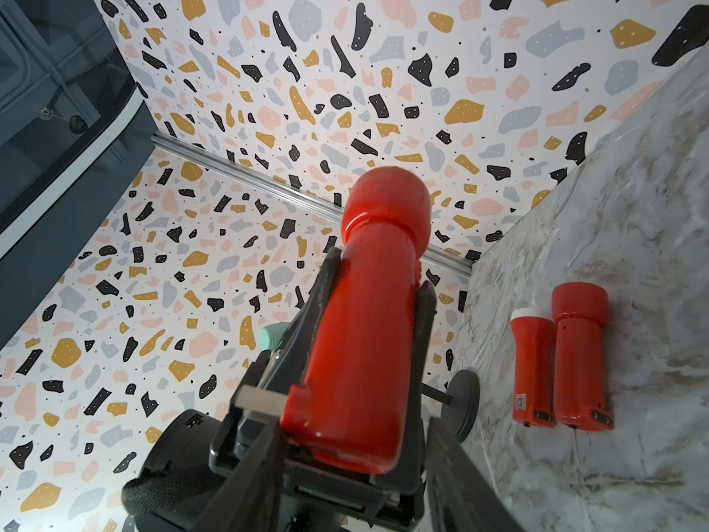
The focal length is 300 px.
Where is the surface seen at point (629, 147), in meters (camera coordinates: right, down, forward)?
(0.320, -0.128, 0.345)

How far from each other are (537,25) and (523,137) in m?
0.151

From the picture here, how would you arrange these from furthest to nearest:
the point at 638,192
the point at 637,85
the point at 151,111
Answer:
the point at 151,111 → the point at 637,85 → the point at 638,192

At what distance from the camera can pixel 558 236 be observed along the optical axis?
16.73 inches

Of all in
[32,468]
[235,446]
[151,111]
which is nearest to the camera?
[235,446]

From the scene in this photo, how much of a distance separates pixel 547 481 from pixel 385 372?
308 millimetres

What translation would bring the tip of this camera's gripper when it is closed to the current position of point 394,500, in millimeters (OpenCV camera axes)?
(18, 50, 42)

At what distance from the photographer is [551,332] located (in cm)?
33.5

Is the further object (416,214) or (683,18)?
(683,18)

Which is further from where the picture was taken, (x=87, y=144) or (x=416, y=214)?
(x=87, y=144)

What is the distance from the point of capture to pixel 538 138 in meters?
0.470

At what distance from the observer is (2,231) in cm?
148.2

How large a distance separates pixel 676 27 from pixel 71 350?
1.125m

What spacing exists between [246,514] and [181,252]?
0.830 m

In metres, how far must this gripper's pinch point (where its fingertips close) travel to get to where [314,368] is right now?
0.024

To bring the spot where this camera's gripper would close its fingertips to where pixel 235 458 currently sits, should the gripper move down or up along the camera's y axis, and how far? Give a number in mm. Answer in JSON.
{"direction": "down", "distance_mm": 31}

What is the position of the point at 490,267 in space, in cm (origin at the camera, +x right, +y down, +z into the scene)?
(28.8, 0.2, 63.1)

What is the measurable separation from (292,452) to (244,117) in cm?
72.4

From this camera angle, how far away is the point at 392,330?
10.1cm

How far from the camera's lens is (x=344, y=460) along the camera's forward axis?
0.283 ft

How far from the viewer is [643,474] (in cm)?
20.9

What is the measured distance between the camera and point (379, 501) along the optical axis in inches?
5.02

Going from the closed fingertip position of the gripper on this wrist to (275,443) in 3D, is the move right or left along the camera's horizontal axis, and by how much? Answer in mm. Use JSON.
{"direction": "left", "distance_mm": 23}

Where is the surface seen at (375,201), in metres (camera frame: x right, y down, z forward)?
(0.010, -0.028, 0.139)

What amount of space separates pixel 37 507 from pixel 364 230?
85.1 cm

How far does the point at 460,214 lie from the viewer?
0.670m
